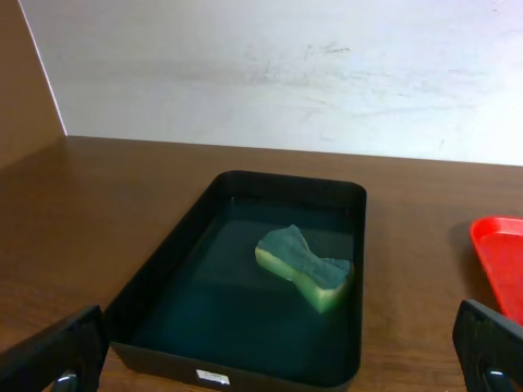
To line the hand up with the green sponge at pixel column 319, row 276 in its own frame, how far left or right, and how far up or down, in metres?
0.032 metres right and 0.131 metres down
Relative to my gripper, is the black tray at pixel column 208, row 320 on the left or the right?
left
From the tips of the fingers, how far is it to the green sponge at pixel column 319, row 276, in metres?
0.227 metres
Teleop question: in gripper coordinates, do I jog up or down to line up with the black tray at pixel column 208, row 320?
down
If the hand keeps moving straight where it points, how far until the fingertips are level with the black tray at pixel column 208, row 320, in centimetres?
15.7 centimetres
